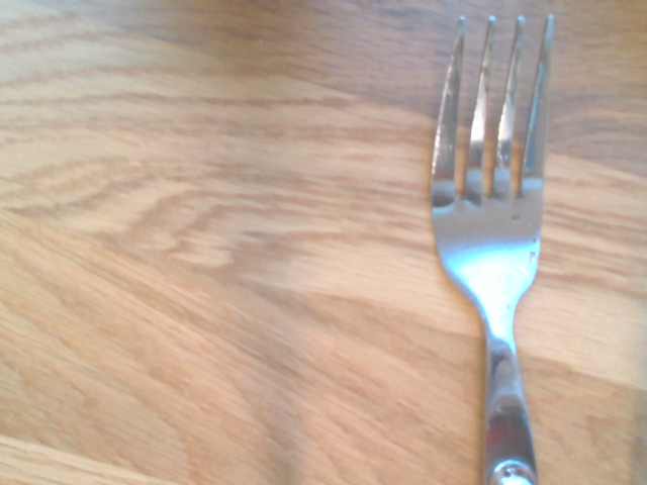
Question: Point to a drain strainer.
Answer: This image doesn't seem to have a drain strainer in it.

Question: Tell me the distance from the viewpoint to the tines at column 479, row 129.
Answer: 11.0 cm or so.

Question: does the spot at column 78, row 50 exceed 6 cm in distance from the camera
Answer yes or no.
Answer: Yes

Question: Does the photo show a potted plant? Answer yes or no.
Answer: No

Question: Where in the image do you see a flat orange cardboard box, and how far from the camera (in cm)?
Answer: I don't see the flat orange cardboard box anywhere in the frame.

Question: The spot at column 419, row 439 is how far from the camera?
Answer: 11.2 cm, roughly.

